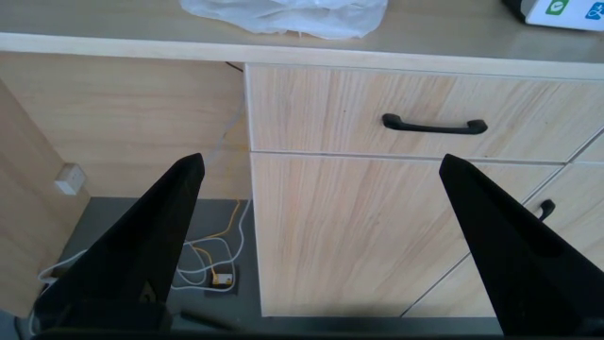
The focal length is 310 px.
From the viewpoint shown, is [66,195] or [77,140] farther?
[66,195]

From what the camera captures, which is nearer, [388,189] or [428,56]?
[428,56]

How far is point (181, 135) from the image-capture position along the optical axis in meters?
1.04

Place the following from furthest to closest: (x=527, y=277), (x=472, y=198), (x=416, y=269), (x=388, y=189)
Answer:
(x=416, y=269), (x=388, y=189), (x=472, y=198), (x=527, y=277)

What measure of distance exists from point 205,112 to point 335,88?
2.361ft

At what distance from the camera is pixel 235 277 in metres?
1.13

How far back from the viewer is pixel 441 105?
1.203ft

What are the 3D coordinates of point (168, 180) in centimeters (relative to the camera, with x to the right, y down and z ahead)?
(-4.6, 0.2, 10.8)

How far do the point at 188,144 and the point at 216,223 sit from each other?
0.34m

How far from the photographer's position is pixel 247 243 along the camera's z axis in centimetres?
120.8

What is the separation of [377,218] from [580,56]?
1.111 feet

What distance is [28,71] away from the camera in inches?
33.96

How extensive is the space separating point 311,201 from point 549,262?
0.43 m

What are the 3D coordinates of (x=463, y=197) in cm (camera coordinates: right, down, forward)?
(6.0, 0.8, 11.7)

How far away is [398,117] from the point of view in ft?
1.23

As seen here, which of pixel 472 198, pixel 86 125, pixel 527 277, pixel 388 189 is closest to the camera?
pixel 527 277

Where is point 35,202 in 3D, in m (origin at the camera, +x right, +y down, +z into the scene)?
(-0.859, 0.084, 1.016)

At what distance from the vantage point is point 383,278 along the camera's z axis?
76.7 centimetres

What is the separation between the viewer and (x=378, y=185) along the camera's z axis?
0.48 m

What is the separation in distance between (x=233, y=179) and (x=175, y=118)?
1.080 feet

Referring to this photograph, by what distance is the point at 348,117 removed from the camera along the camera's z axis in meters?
0.38

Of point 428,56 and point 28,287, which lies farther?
point 28,287

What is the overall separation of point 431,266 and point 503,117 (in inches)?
17.35
